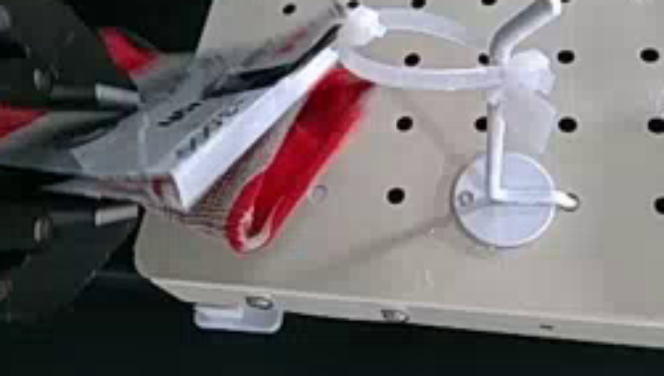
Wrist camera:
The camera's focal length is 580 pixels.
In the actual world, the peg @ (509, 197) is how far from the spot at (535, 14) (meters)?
~0.095 meters
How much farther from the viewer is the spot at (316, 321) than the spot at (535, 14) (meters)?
~0.160 meters
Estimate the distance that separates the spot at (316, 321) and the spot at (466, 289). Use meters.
~0.095 meters
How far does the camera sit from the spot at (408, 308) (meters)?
~0.192 meters
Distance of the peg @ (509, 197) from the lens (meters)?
~0.186 meters
